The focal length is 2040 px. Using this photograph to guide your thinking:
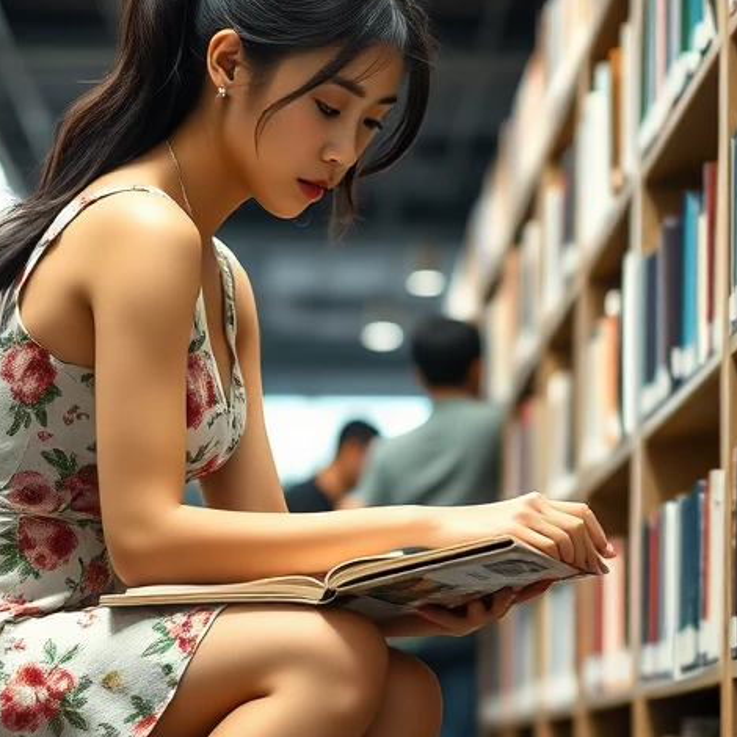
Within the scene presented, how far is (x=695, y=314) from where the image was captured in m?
2.60

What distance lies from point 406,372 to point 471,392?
8.57m

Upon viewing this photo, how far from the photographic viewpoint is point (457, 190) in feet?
33.1

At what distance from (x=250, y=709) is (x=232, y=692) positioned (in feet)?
0.08

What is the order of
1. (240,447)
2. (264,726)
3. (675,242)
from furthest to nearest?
1. (675,242)
2. (240,447)
3. (264,726)

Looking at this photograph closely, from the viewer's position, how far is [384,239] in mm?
10748

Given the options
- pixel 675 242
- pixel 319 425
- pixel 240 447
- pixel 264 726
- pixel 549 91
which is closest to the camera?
pixel 264 726

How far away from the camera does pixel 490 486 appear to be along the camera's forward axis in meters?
4.75

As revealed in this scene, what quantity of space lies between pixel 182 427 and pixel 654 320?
127 cm

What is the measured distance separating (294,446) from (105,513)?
38.1ft

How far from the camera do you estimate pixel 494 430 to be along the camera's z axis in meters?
4.77

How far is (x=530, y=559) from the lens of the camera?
1.59 metres

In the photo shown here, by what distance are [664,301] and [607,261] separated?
2.34 ft

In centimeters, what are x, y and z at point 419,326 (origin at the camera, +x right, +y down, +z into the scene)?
(12, -10, 483)

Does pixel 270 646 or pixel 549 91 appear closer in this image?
pixel 270 646

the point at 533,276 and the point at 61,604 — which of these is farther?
the point at 533,276

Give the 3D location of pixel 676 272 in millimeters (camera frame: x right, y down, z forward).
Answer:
(409, -127, 2727)

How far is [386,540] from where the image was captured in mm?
1705

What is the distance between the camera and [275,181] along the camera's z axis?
73.3 inches

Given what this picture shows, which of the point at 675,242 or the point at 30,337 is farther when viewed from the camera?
the point at 675,242

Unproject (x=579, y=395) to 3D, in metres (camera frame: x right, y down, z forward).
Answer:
(0.39, 0.05, 3.77)

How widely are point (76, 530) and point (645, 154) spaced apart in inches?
54.4

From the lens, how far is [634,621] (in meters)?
2.90
